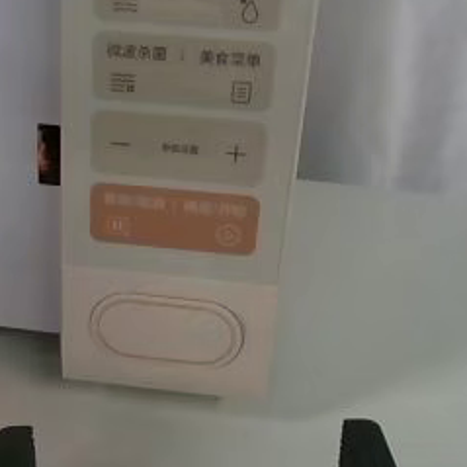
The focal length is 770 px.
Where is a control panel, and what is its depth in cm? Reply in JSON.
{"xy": [163, 331], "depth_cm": 28.9}
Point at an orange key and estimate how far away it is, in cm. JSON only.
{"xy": [174, 219], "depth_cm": 27.0}
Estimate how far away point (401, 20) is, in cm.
57.1
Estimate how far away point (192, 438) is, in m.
0.30
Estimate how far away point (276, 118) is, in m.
0.25
